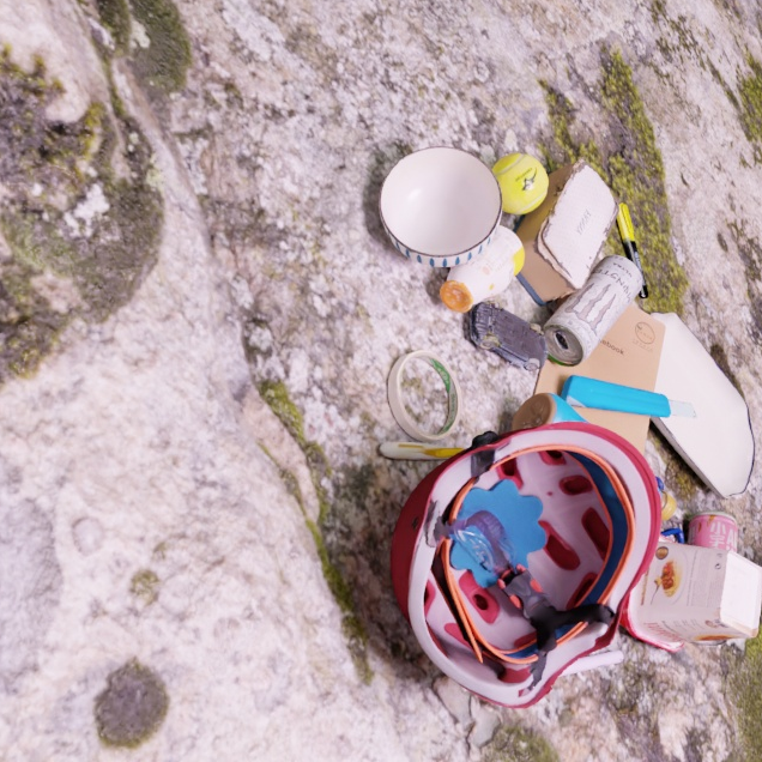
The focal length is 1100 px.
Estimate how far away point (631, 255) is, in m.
1.371
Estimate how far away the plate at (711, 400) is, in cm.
136.8
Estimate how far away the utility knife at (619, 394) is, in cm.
121.5
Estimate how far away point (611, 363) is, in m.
1.227
